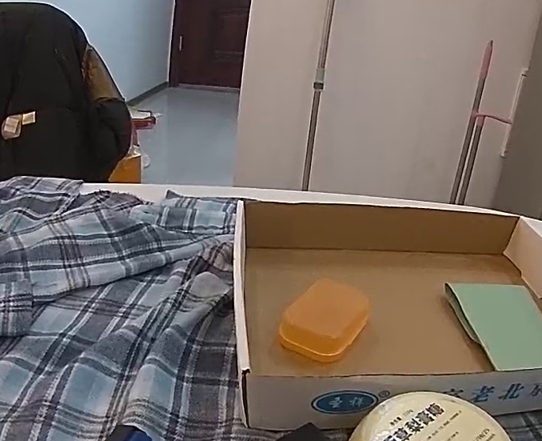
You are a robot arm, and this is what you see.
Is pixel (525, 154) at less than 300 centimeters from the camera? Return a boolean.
True

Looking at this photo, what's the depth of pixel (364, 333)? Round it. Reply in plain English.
Relative to the camera, pixel (364, 333) sits at a depth of 30 centimeters.

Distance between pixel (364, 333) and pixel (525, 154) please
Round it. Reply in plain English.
The 3D distance between pixel (364, 333) and pixel (525, 154) comes to 134 centimeters.

